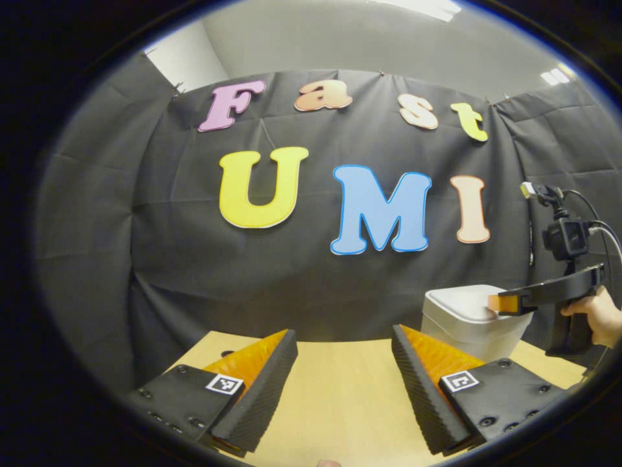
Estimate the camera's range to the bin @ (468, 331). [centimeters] About 24 cm.
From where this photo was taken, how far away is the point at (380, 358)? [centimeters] It's 56 cm away.
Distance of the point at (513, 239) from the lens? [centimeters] 62 cm.
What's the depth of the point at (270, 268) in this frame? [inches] Looks like 27 in.
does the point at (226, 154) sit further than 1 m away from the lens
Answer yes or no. no
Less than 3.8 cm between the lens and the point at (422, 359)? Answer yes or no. no
